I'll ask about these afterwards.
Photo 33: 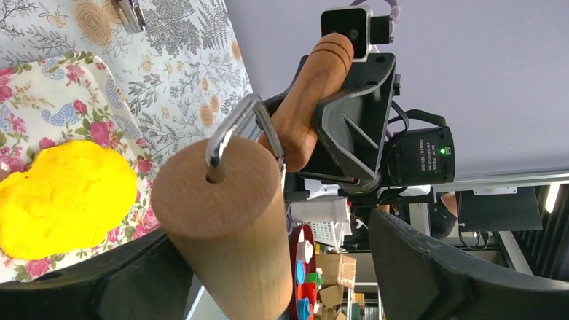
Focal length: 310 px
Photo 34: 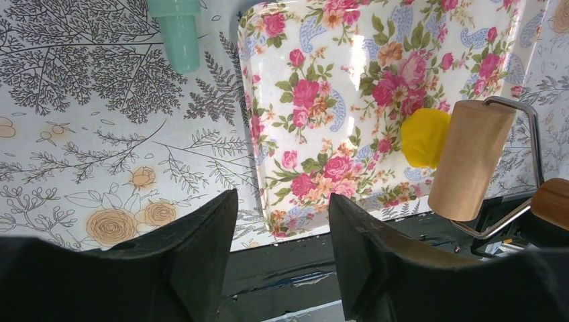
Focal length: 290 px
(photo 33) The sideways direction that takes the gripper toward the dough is left.
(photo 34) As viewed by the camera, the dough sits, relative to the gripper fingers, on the right.
